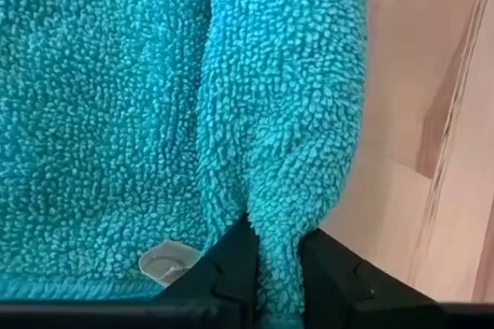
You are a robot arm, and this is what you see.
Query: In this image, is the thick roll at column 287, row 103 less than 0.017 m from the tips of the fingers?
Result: no
